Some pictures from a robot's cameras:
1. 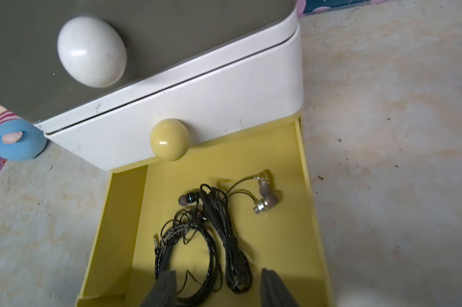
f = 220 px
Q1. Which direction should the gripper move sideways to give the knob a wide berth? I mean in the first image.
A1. Right.

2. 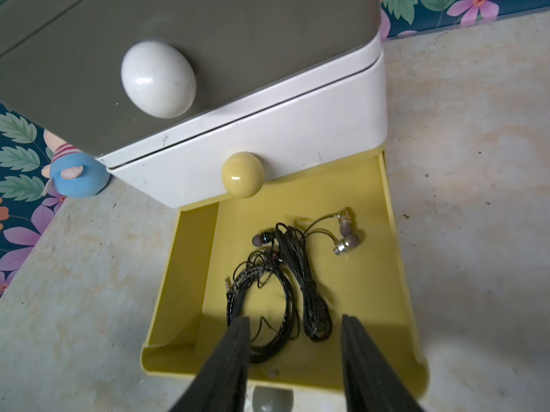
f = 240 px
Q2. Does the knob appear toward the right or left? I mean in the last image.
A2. Left.

